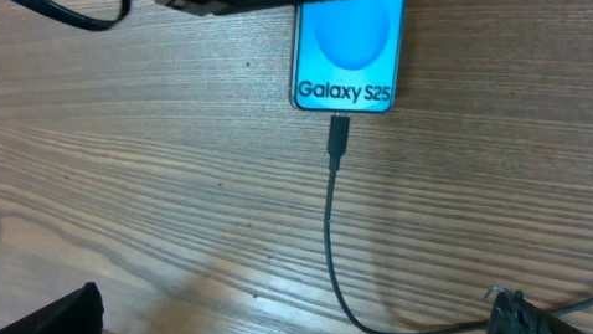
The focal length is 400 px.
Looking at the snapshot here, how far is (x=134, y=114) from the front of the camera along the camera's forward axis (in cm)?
37.1

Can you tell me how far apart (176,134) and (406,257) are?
0.216 meters

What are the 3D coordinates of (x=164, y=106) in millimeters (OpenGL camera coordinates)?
(-117, 54, -354)

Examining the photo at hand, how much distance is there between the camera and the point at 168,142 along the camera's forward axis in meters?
0.358

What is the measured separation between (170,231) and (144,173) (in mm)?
60

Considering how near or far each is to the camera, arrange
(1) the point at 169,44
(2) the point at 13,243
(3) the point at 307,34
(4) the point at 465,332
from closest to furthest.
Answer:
(3) the point at 307,34, (4) the point at 465,332, (1) the point at 169,44, (2) the point at 13,243

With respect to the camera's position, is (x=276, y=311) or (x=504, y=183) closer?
(x=504, y=183)

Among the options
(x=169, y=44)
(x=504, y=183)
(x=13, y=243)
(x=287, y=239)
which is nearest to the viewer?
(x=504, y=183)

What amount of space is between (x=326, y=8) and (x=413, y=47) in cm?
6.9

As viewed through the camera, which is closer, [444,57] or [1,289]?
[444,57]

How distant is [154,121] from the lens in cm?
36.2

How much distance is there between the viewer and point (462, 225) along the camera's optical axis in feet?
0.857

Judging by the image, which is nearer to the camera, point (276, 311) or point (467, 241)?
point (467, 241)

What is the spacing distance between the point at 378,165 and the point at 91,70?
0.966 ft

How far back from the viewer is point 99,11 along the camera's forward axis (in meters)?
0.374

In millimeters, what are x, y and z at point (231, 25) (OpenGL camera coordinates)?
(-51, 111, -315)

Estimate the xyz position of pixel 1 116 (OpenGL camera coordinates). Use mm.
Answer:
(-342, 59, -462)

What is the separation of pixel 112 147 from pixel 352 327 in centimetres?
27.6

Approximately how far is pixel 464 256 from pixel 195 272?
0.754ft

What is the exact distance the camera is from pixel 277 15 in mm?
297

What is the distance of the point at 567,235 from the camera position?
23.6 centimetres

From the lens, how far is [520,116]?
23.8 centimetres

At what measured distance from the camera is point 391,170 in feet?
0.905
